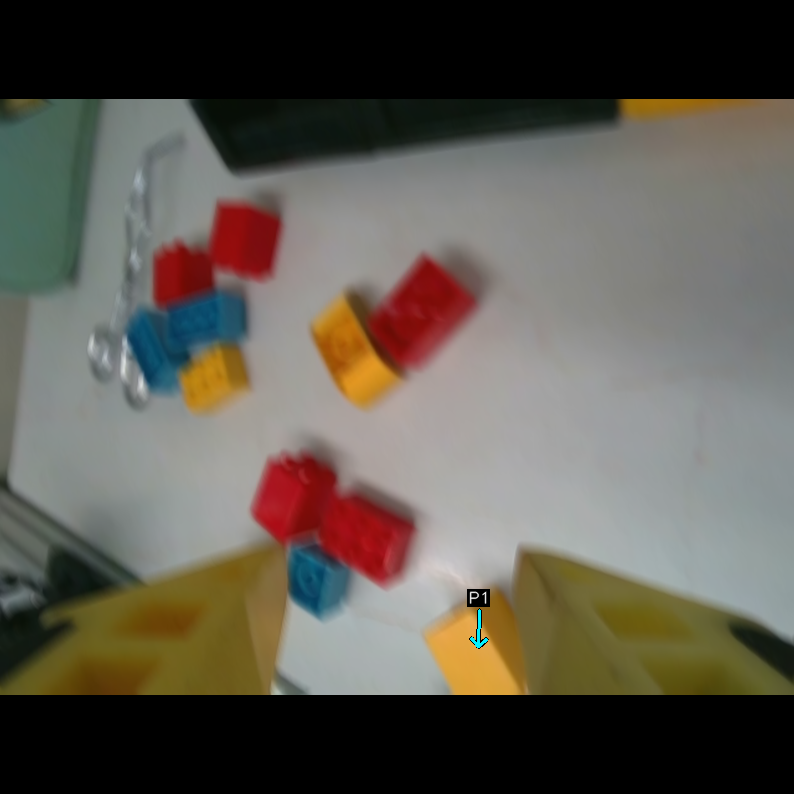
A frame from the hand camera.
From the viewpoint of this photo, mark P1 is 8.3 inches away.
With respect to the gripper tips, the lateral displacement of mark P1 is 1.4 inches to the right.
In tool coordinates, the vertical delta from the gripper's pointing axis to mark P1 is 4.7 inches down.
